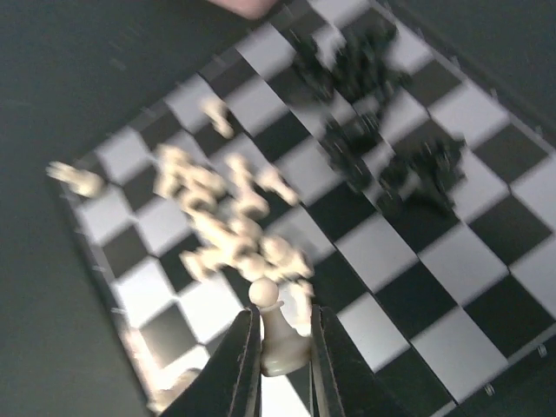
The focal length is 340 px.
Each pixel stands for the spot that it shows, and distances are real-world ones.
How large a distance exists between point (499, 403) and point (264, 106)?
210 mm

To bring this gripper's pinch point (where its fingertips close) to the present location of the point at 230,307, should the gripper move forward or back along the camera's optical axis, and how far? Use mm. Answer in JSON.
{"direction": "forward", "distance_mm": 101}

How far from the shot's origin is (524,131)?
0.19 metres

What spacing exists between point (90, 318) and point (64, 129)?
0.16 meters

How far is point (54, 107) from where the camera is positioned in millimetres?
294

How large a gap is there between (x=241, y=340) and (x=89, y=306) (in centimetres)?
20.4

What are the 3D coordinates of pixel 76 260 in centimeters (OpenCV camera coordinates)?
(-14.4, 3.7, 24.4)

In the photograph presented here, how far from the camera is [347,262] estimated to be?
0.19 metres

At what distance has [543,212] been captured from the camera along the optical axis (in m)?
0.18

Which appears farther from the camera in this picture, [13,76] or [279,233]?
[13,76]

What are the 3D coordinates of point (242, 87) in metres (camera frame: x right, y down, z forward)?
(-0.022, -0.086, 0.240)

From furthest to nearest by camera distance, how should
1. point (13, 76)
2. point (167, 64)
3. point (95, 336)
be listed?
point (13, 76) → point (167, 64) → point (95, 336)

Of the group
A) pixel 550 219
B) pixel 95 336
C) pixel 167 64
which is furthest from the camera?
pixel 167 64

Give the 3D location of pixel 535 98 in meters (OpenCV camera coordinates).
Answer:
(0.160, -0.068, 0.206)

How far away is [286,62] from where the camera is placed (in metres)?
0.24

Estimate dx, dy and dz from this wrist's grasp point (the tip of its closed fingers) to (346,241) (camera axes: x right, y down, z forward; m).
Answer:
(0.038, -0.015, 0.099)

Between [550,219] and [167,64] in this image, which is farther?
[167,64]

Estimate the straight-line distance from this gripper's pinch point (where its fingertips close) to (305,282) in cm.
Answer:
9.0

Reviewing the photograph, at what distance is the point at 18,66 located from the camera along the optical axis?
32.0 centimetres

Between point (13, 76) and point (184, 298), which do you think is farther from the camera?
point (13, 76)

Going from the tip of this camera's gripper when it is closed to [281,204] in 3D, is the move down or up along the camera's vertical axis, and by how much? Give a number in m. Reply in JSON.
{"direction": "up", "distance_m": 0.036}

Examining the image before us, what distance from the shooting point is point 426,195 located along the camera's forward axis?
0.18 meters

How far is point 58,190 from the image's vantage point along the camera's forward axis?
0.812ft

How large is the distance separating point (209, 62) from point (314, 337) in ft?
0.76

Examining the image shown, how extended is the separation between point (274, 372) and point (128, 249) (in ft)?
0.55

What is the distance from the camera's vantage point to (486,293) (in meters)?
0.17

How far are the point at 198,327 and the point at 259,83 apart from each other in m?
0.17
